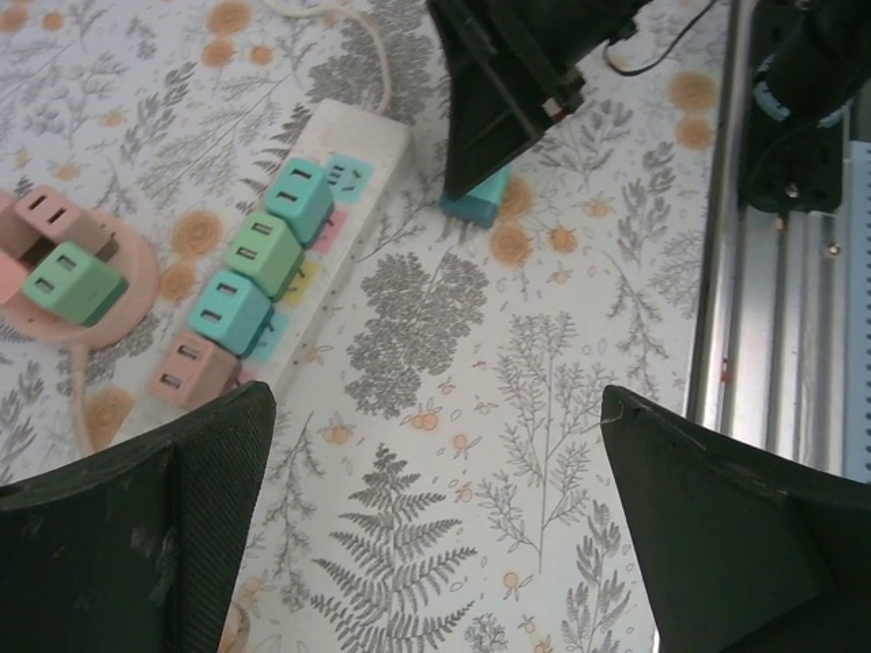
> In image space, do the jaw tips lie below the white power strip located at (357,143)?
Yes.
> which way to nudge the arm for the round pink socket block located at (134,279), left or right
Left.
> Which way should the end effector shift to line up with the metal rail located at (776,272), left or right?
Pretty sure it's right.
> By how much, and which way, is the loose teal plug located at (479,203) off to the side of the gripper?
3.1cm to the right.
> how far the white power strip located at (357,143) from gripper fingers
29.2cm away.
